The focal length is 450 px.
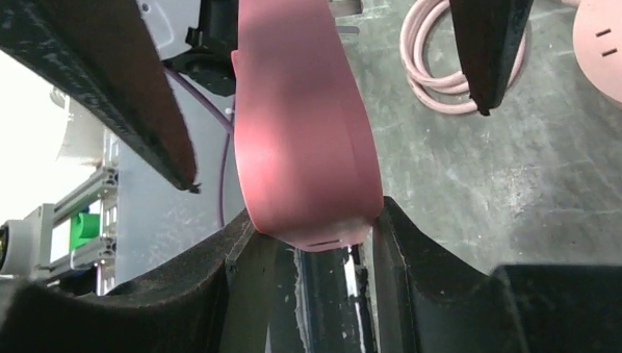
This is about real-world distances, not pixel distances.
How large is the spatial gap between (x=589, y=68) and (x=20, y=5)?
0.883ft

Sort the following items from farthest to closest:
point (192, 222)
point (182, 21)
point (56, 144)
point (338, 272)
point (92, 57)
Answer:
point (56, 144) → point (192, 222) → point (338, 272) → point (182, 21) → point (92, 57)

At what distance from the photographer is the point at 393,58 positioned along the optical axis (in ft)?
1.277

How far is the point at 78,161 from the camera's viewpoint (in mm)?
1052

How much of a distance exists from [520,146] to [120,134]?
267 mm

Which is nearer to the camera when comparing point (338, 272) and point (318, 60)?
point (318, 60)

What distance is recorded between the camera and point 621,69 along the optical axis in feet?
0.758

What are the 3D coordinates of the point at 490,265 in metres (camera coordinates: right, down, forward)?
(0.123, 0.061, 0.305)

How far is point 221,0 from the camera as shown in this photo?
1.187ft

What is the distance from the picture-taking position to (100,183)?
2.649 feet

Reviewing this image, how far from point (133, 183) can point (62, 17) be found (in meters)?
0.710

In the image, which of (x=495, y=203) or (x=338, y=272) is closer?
(x=495, y=203)

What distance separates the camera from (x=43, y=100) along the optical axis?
1.238 metres

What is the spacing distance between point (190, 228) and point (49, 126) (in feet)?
2.501

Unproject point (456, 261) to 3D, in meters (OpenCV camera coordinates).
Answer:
(0.029, 0.017, 0.089)

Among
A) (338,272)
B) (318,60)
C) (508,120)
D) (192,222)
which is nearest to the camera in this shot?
(318,60)

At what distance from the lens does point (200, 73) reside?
0.381 metres

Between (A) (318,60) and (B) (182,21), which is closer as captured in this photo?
(A) (318,60)

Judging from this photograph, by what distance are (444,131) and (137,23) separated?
0.270 meters

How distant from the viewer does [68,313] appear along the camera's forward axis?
4.3 centimetres

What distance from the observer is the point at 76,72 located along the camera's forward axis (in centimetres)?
9.2

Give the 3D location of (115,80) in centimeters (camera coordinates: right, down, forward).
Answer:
(-4.1, -2.1, 9.8)

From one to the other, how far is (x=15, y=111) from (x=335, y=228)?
177.5 centimetres
